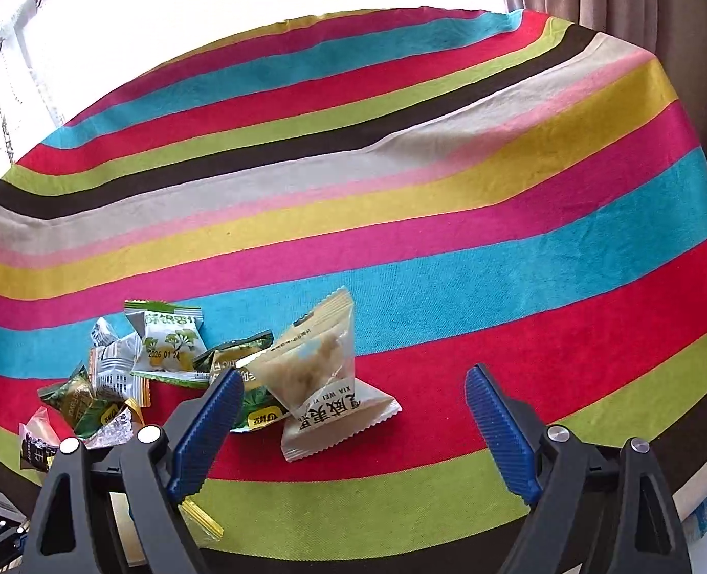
Give me the difference in range between the surface at (522, 75) and the surface at (175, 388), the first being farther. (Unit: millimeters)
=> 70 millimeters
How much more distant than the surface at (343, 545) is the surface at (103, 356) (millimeters)?
=> 51 millimeters
How far is it from the surface at (175, 388) over to the surface at (207, 308) (millimeters)?
=> 65 millimeters
which one closer to camera, the surface at (150, 80) or the surface at (207, 308)?
=> the surface at (207, 308)
